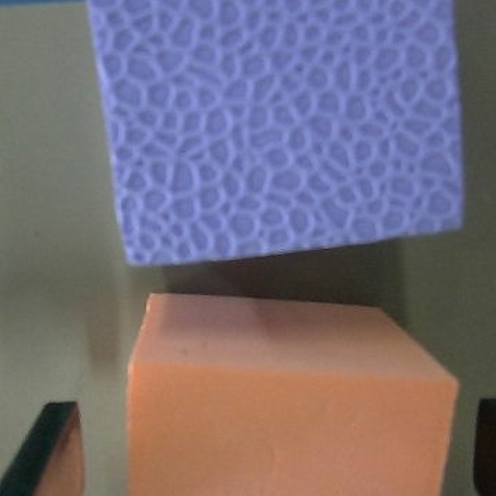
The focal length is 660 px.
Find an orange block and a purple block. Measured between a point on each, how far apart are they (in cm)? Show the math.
Orange block: at (290, 422), depth ≈ 12.1 cm
Purple block: at (277, 54), depth ≈ 10.7 cm
Offset across the image ≈ 6.4 cm
Depth offset = 12.1 − 10.7 = 1.4 cm
Distance = √(offset across the image² + depth offset²) = √(6.4² + 1.4²) = 6.6 cm
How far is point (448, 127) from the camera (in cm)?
11.0
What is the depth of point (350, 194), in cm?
11.2
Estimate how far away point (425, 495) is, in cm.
12.3
